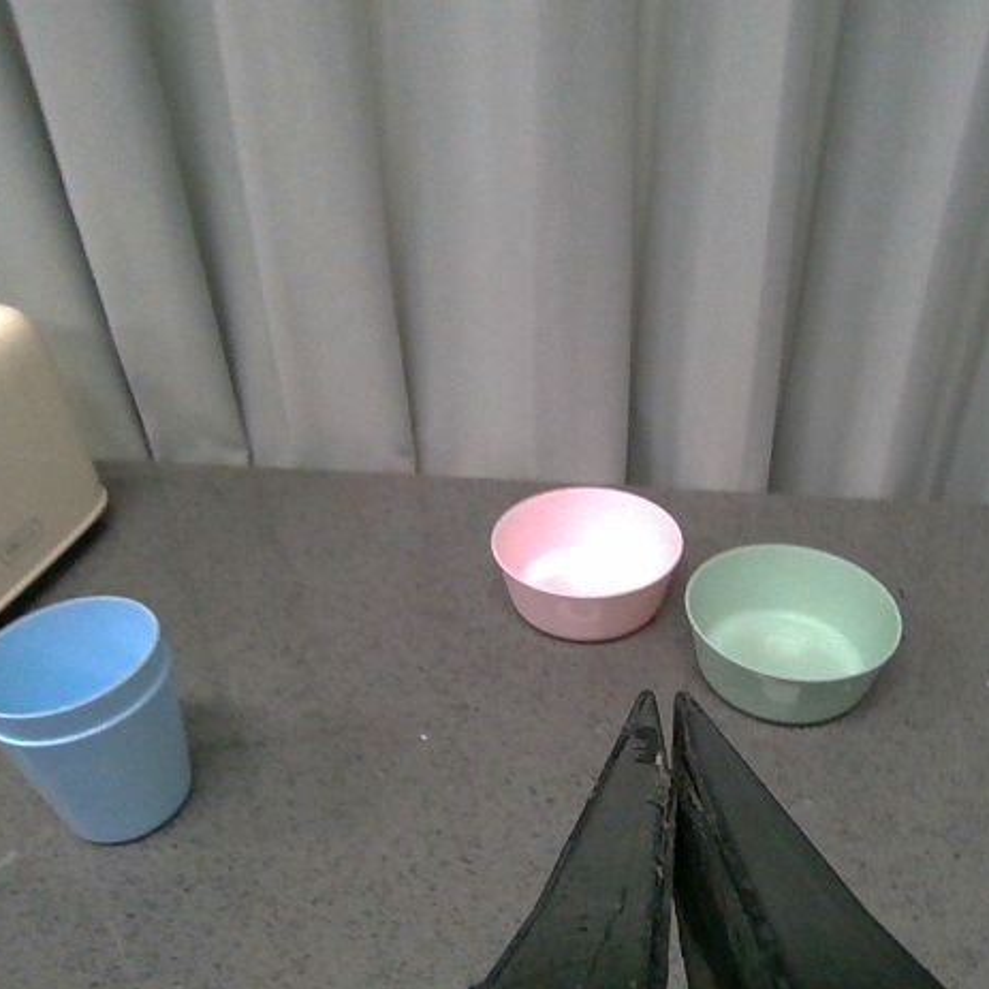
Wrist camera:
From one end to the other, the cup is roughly 11.5 cm.
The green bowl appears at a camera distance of 52.3 cm.
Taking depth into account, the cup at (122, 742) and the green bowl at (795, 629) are 36.9 cm apart.
